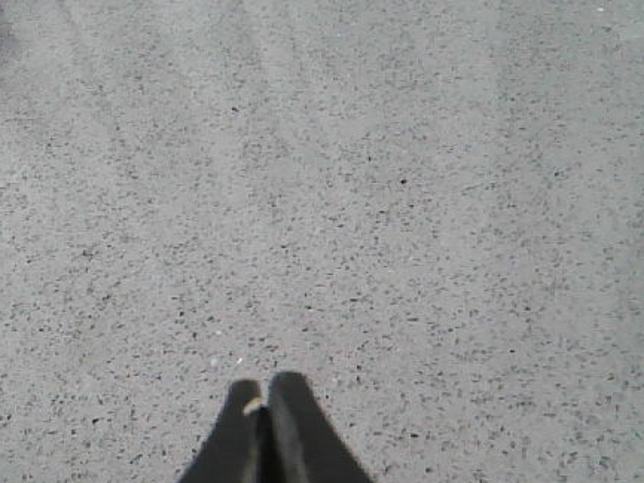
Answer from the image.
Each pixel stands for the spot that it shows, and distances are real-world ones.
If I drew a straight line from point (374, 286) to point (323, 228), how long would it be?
4.7 centimeters
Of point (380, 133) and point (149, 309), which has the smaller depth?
point (149, 309)
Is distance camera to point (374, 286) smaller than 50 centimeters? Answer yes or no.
yes
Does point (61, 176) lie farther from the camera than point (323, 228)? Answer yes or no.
yes
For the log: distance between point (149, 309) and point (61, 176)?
13.0 centimeters
